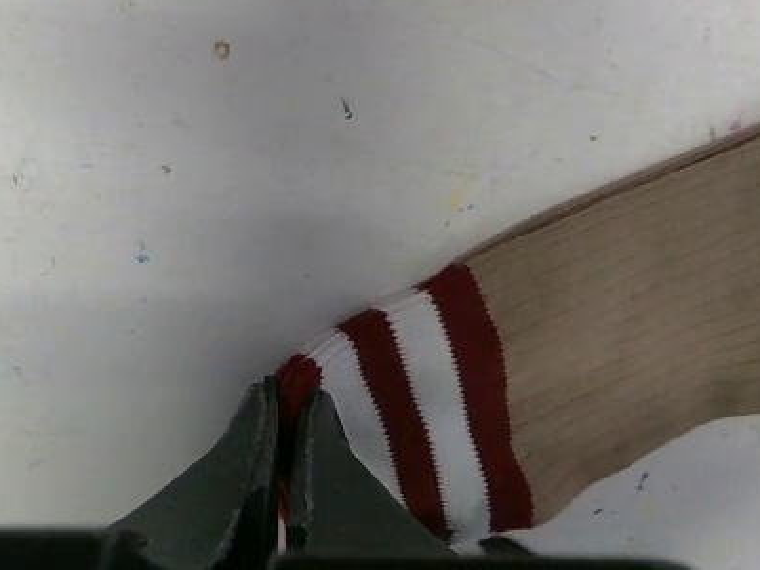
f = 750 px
Quick sanity check: is the striped cuff at (412, 376) closer than 44 mm to the end effector tips? (yes/no) Answer: Yes.
camera to the sock at (738, 281) distance pls
No need to be exact. Answer: About 191 mm.
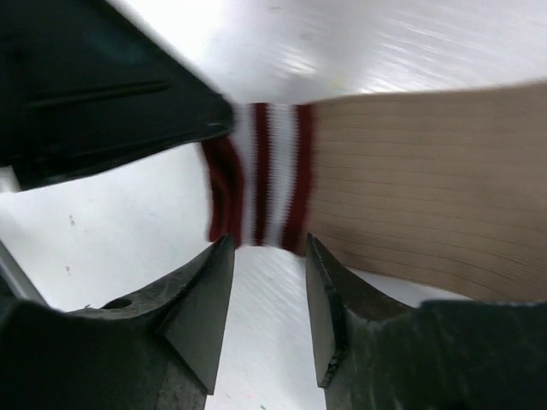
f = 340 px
Quick sanity check: is the striped cuff at (259, 166) closer than 70 mm to the end effector tips? (yes/no) Answer: Yes.
camera to the tan-brown ribbed sock at (430, 194) distance pls
No need to be exact. Answer: About 140 mm.
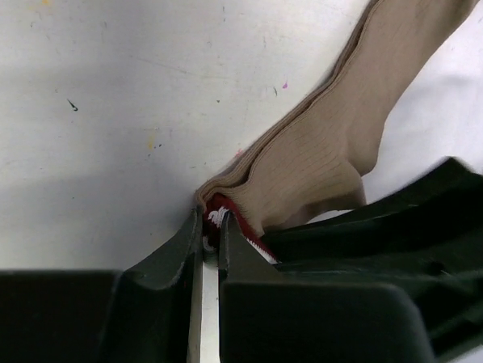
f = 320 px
Quick sanity check: is the ribbed tan fabric sock at (300, 173) closer than 43 mm to the end effector tips? (yes/no) Answer: No.
